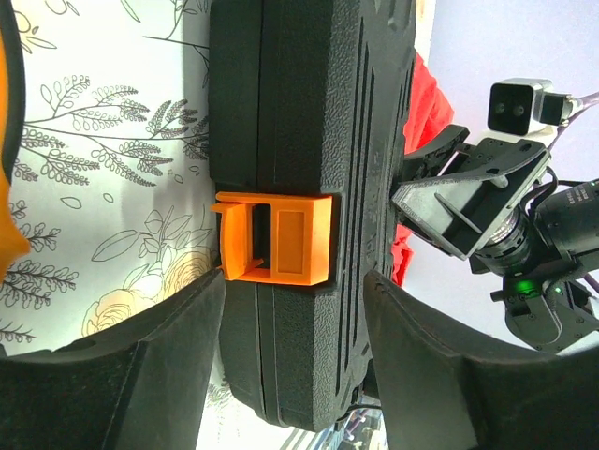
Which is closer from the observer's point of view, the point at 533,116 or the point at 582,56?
the point at 533,116

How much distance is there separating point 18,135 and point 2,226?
0.02 metres

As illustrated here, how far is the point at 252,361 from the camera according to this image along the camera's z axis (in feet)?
0.61

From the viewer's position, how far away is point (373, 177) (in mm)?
196

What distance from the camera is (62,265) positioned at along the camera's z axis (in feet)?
0.38

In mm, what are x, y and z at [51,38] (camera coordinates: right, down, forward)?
(-72, -55, 103)

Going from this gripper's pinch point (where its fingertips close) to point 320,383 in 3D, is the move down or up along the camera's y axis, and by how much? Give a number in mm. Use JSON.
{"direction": "down", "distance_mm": 57}

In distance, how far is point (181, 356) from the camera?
97 millimetres

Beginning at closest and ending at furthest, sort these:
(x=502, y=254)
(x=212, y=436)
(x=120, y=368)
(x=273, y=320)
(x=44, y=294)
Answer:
1. (x=120, y=368)
2. (x=44, y=294)
3. (x=273, y=320)
4. (x=212, y=436)
5. (x=502, y=254)

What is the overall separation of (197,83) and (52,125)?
0.07 metres

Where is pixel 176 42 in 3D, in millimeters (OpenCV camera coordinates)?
(-50, -74, 143)

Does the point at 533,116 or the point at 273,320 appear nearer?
the point at 273,320

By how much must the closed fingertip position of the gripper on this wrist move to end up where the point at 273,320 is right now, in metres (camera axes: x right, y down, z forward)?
(-0.010, 0.023, 0.021)

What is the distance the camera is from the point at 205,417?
8.01 inches

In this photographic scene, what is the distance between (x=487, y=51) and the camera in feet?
2.13

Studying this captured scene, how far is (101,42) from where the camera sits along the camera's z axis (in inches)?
4.57

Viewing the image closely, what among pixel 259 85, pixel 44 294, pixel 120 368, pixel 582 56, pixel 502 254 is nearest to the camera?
pixel 120 368

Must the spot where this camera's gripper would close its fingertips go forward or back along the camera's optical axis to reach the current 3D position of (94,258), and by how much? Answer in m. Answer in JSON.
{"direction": "back", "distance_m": 0.023}

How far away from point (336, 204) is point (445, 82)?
0.65 m

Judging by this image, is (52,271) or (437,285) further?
(437,285)

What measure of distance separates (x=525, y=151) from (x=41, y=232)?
0.949 feet

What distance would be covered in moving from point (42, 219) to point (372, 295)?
0.364ft

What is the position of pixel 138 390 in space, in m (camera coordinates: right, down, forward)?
(-0.033, 0.032, 0.072)

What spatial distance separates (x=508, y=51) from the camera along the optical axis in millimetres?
636

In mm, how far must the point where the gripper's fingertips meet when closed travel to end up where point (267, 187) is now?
38

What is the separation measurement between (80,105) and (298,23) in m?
0.08

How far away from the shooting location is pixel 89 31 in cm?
11.2
